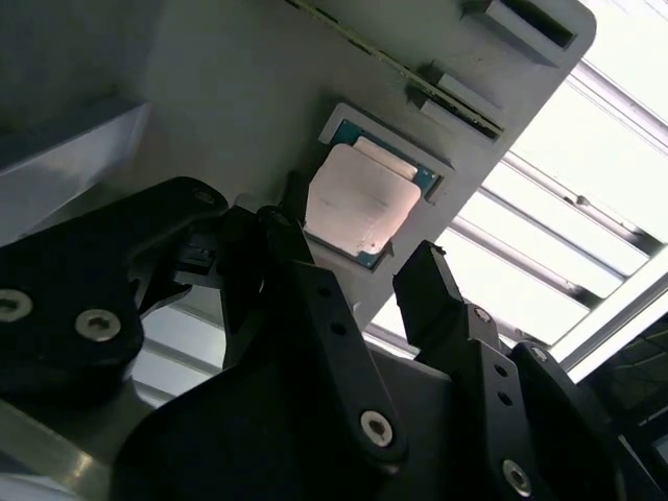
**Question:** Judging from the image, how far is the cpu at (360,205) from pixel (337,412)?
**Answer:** 12.3 cm.

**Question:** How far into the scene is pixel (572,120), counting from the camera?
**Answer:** 17.9 cm.

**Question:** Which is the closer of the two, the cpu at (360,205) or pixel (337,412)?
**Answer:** Pixel (337,412).

